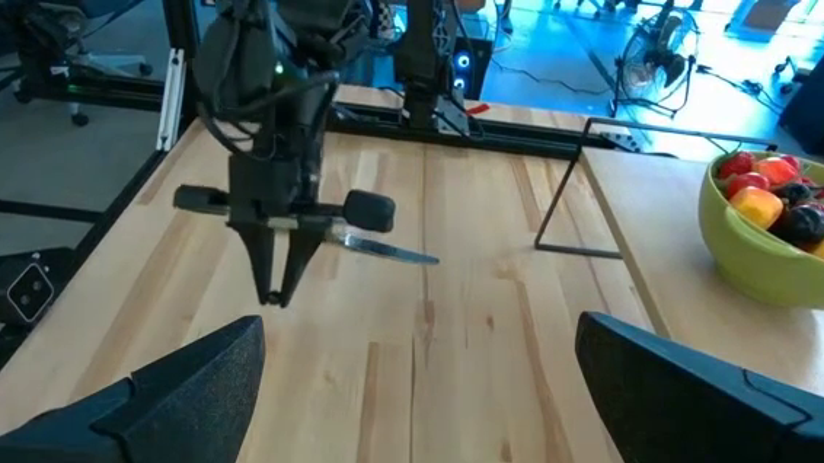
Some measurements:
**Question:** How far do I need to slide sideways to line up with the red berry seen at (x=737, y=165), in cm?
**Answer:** Right 26.0cm

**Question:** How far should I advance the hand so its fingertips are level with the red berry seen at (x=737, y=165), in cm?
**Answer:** 26.9cm

